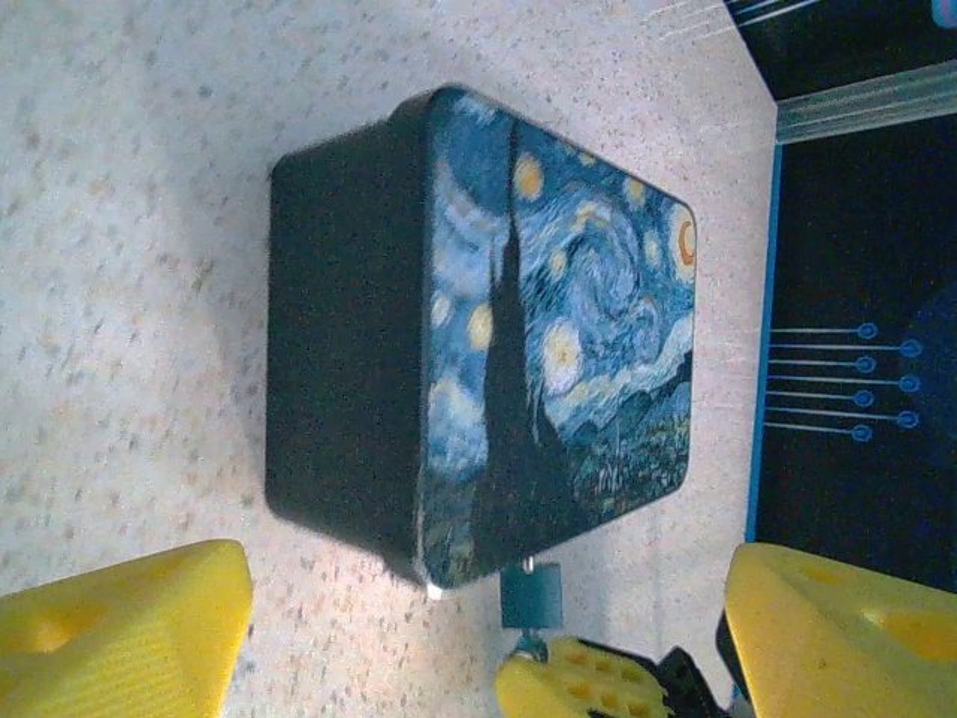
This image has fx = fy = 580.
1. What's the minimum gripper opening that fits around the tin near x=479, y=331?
I'd estimate 5.0 inches.
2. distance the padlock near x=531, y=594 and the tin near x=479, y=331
About 5.0 inches, straight-line.
